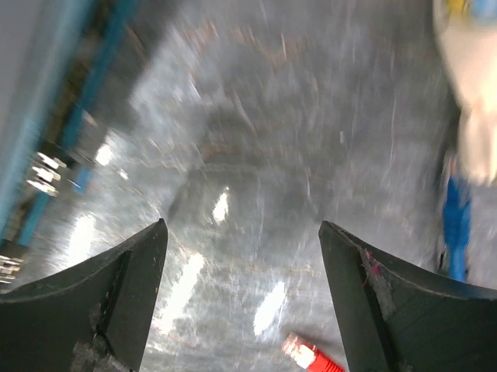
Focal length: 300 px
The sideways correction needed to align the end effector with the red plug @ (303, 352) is 39 millimetres to the right.
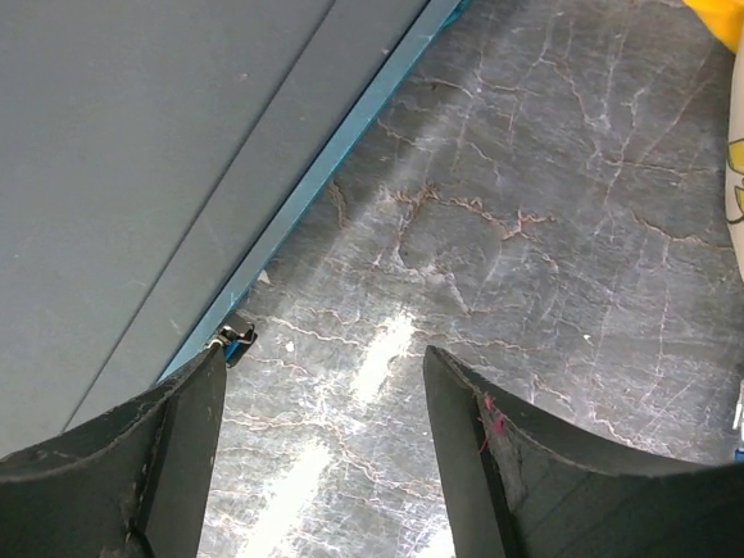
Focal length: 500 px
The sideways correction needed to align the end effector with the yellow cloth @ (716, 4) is 92 millimetres to the right.
